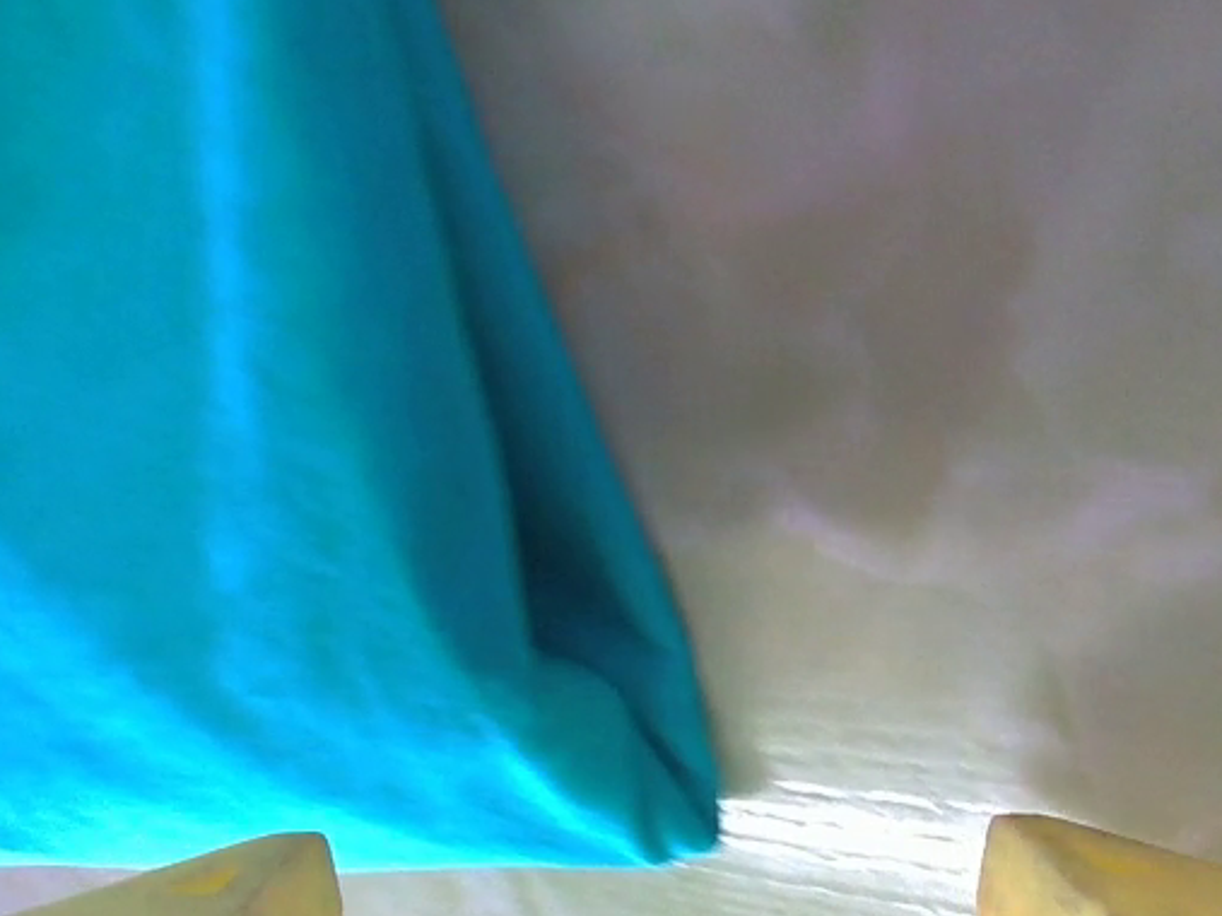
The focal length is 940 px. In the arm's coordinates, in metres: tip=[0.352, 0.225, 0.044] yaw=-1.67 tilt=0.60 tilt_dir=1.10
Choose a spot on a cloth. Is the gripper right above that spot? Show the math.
Cloth: at (256, 538)
Going straight down, the gripper lands at: (780, 751)
Gap right in the picture ~ -0.051 m
Gap up in the picture ~ 0.029 m
Picture right, in the arm's axes = (cos(yaw), sin(yaw)) = (cos(-1.67), sin(-1.67)) = (-0.099, -0.995)
Picture up, in the arm's axes = (-sin(yaw), cos(yaw)) = (0.995, -0.099)
Move = gap right * picture right + gap up * picture up = -0.051 * (-0.099, -0.995) + 0.029 * (0.995, -0.099) = (0.034, 0.048) m
New position = tip + move = (0.352, 0.225) + (0.034, 0.048) = (0.386, 0.273) m
Distance to move = sqrt(0.034**2 + 0.048**2) = 0.059 m
Lined up (within 0.02 m)? 0.059 >= 0.02, so no
